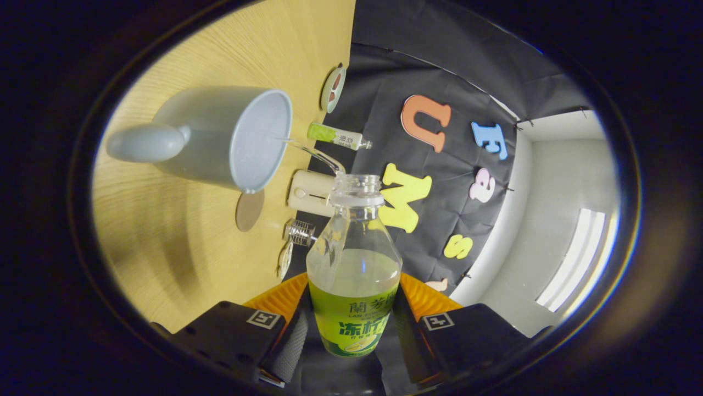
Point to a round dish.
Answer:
(333, 88)

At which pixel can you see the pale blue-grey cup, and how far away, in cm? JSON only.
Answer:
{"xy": [219, 137], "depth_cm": 6.6}

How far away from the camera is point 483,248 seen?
3.516 feet

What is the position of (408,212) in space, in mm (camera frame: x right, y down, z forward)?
(273, 62, 897)

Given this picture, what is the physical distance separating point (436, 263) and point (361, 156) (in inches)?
35.31

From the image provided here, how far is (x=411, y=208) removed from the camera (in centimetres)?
89.2

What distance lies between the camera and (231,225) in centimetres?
26.2

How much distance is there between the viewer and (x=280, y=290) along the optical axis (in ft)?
0.317

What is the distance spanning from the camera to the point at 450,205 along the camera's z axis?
36.06 inches

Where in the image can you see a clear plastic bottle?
[352,264]

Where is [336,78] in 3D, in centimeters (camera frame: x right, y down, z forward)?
(-6.8, -48.9, 46.3)

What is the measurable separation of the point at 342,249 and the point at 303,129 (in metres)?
0.511

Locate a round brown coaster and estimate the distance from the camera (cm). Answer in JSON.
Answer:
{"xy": [250, 209], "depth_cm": 31.3}

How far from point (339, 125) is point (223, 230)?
0.649m

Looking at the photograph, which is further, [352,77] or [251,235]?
[352,77]

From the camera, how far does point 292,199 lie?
1.685 ft

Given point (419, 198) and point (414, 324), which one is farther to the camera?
point (419, 198)

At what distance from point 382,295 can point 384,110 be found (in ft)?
2.702

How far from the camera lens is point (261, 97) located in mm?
72

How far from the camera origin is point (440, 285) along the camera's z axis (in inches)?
42.42

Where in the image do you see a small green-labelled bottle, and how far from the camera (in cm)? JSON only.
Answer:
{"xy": [335, 136], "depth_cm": 49.6}

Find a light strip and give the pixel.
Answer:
[571, 259]

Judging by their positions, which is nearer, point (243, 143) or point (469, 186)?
point (243, 143)
